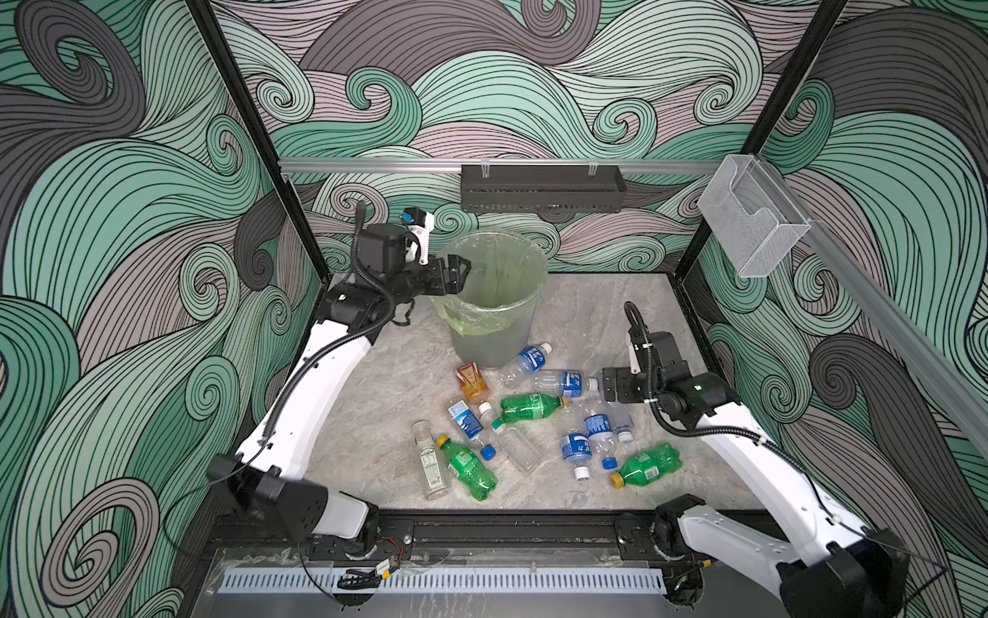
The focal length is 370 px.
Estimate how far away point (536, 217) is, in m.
1.12
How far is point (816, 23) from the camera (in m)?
0.73
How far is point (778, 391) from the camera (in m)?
0.87
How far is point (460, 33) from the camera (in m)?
0.77
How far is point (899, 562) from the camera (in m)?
0.38
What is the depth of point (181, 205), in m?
0.69
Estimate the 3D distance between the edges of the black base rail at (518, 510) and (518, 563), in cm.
9.2
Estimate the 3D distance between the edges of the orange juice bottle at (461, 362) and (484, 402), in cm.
11.4
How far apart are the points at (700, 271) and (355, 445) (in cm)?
110.7
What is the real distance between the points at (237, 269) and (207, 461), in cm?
40.8
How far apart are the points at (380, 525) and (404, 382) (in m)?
0.36
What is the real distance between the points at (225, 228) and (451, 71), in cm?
60.0
